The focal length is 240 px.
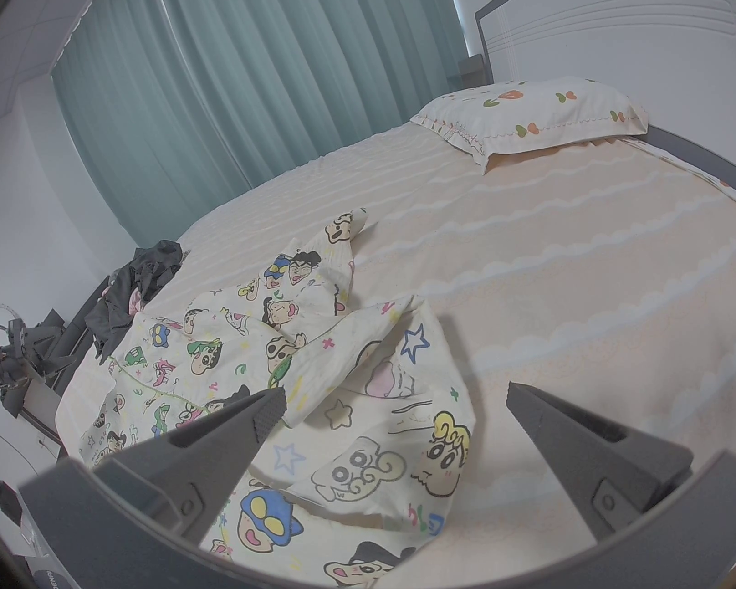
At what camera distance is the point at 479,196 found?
10.63 inches

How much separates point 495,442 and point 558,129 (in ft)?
1.555

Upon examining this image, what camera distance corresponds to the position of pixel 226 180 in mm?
1502

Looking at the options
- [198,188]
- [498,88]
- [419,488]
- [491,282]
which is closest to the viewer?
[419,488]

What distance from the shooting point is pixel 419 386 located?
0.142 m

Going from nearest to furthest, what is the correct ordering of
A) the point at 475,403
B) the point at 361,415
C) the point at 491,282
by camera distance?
the point at 475,403 < the point at 361,415 < the point at 491,282

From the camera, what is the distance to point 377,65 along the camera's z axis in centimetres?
98.7

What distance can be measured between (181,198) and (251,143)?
0.866 metres

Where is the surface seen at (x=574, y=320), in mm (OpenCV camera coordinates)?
(140, 20, 125)

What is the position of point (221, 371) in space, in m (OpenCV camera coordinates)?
(-0.152, 0.080, 0.220)

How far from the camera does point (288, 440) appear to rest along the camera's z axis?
5.96 inches

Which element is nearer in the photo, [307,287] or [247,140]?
[307,287]

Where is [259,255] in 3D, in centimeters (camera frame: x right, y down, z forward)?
(-20.2, -6.9, 41.6)

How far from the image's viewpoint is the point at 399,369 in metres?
0.151

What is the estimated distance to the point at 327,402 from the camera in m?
0.165

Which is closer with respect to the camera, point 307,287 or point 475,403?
point 475,403

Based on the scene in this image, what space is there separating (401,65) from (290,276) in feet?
4.990

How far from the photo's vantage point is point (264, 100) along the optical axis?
1.123m

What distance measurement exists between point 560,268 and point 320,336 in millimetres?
195

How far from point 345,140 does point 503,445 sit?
1615 mm

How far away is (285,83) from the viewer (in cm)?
105.1

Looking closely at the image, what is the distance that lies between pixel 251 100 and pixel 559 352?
1.812m

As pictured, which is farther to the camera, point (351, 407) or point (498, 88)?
point (498, 88)
